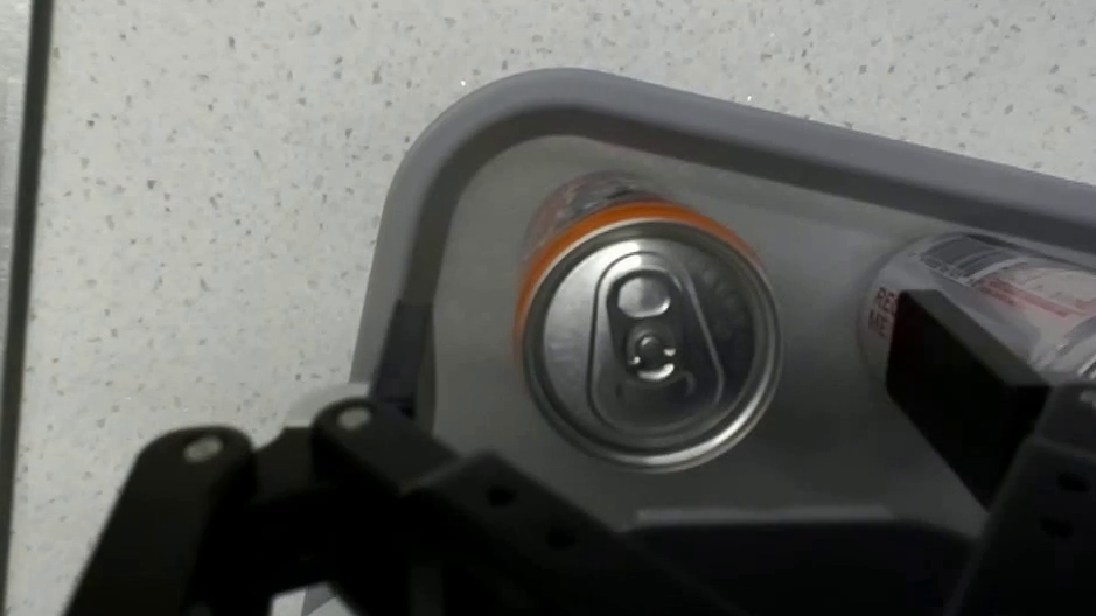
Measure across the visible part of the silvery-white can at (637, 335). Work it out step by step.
Actual span: about 6.2 cm
Opposite edges: (577, 444), (703, 216)
Span in pixels = sqrt((703 - 577)^2 + (444 - 216)^2) = 260 px
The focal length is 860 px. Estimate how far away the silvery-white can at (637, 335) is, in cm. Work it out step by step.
Distance from the camera = focal length * actual span / span in pixels = 860 * 6.2 / 260 = 20.5 cm
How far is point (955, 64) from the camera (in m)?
0.264
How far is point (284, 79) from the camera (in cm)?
27.0
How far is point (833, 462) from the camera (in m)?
0.280
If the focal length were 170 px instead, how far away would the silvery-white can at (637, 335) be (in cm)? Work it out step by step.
Distance from the camera = focal length * actual span / span in pixels = 170 * 6.2 / 260 = 4.1 cm
